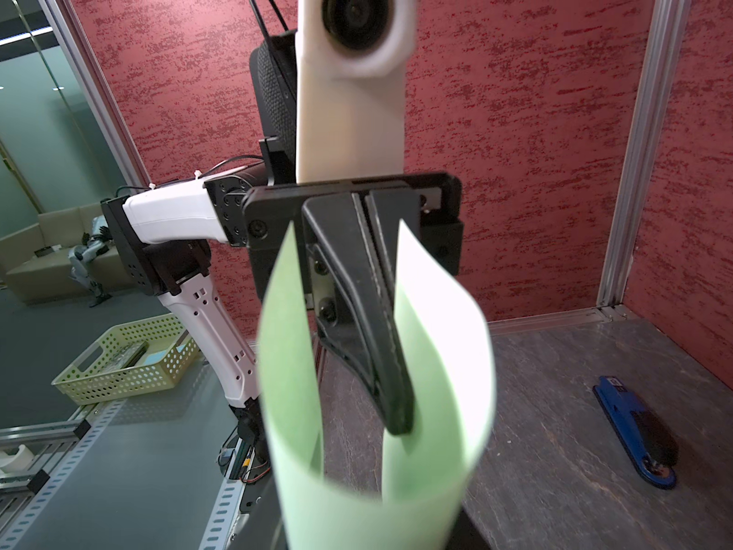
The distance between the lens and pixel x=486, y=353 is 6.2 centimetres.
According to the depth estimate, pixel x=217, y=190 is 25.8 centimetres from the camera.
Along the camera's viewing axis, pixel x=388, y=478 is 8.4 centimetres out.
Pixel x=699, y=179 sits 54.2 centimetres from the camera.
